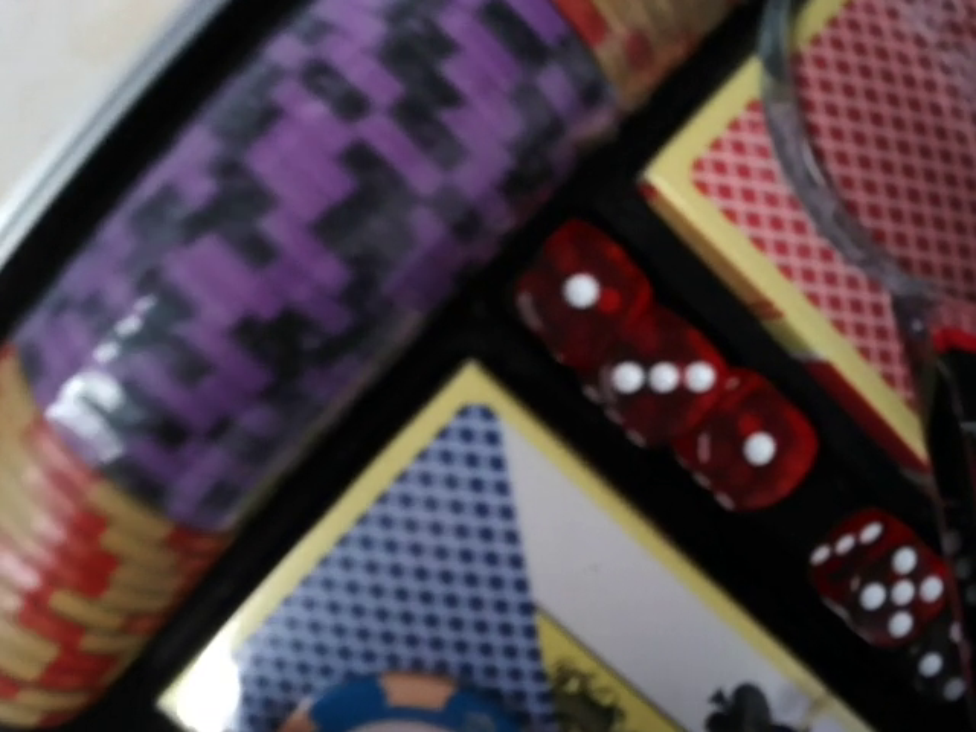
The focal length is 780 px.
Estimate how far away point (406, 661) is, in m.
0.098
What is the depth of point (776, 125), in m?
0.094
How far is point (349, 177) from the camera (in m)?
0.077
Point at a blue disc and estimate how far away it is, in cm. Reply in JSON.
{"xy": [391, 702], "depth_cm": 9.5}
